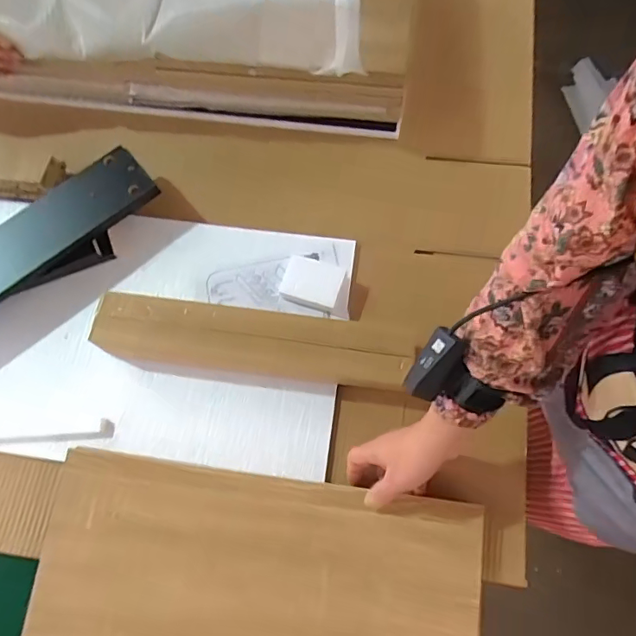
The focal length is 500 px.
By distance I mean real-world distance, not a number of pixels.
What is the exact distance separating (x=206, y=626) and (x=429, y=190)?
656 mm

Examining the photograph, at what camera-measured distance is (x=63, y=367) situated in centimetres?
69.3

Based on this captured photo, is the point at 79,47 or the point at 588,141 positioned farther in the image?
the point at 79,47

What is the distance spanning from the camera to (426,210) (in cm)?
77.5

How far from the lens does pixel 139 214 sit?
2.478ft

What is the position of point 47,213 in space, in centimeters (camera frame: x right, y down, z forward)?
(-38.3, -14.8, 71.2)

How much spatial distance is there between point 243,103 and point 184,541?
628mm

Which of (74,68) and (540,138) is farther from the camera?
(540,138)

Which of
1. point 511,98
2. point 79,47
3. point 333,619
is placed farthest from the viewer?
point 511,98

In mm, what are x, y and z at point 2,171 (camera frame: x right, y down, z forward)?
(-474, -220, 753)

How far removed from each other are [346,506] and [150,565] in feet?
0.81

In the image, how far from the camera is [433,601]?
22.62 inches

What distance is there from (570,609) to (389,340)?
1.09 meters

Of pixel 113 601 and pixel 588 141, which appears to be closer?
pixel 588 141

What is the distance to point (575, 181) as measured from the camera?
373mm

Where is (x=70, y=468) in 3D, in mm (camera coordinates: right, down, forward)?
(-315, 192, 638)

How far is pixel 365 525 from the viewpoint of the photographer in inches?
23.51

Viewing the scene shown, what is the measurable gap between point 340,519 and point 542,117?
5.005 feet

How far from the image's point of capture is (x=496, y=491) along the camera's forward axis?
2.059ft

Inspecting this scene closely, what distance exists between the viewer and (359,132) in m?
0.79

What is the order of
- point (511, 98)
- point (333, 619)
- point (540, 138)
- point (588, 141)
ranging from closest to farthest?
point (588, 141), point (333, 619), point (511, 98), point (540, 138)

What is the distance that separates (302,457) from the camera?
64.8cm

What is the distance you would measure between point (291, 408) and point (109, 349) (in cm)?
25.9
